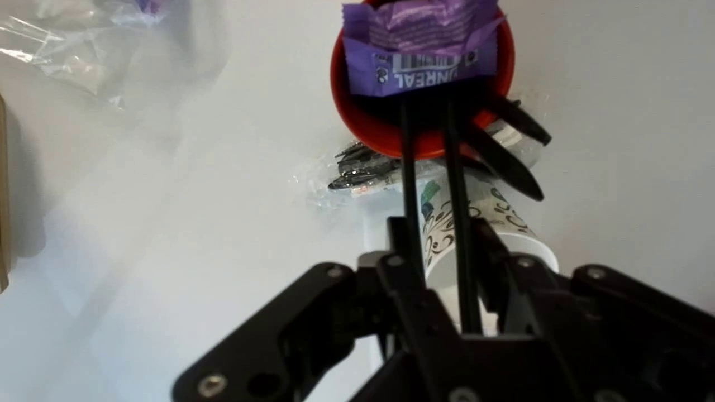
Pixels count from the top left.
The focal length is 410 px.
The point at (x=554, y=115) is 0 cm above the tabletop.
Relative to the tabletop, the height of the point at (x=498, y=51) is 10 cm.
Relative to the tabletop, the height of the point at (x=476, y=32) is 11 cm.
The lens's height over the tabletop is 30 cm.
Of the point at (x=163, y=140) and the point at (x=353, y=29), the point at (x=163, y=140) is lower.
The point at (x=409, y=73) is 12 cm above the tabletop.
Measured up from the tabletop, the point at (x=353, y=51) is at 12 cm.
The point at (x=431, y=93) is 11 cm above the tabletop.
